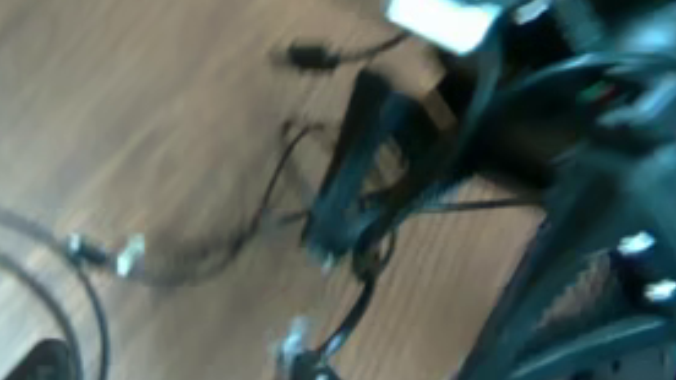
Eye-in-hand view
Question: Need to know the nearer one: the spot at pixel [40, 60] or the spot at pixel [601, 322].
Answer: The spot at pixel [601, 322] is in front.

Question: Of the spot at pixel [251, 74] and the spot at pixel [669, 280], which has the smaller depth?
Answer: Pretty sure it's the spot at pixel [669, 280].

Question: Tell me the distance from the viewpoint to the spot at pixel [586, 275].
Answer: 26.5 centimetres from the camera.

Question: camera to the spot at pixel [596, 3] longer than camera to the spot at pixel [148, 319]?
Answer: no

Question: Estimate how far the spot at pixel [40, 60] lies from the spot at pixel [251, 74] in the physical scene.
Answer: Just about 16.1 centimetres.

